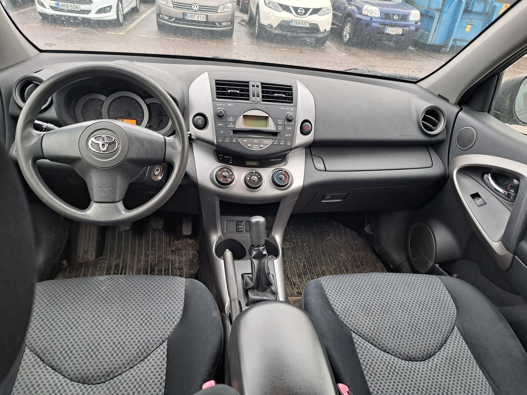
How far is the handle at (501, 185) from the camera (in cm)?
103.0
